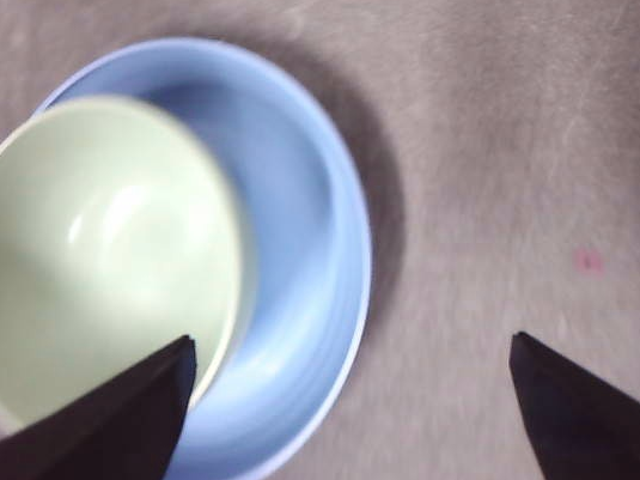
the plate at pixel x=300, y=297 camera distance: 24.5 centimetres
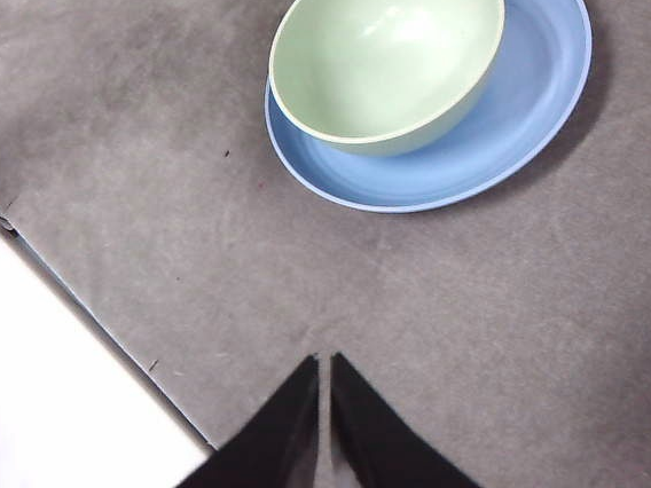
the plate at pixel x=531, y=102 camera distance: 30.2 centimetres
